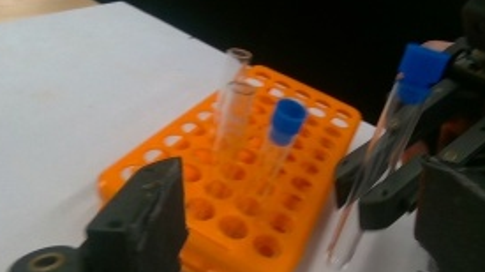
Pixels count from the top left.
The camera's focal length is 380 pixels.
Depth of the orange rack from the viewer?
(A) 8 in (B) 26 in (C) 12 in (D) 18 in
(A)
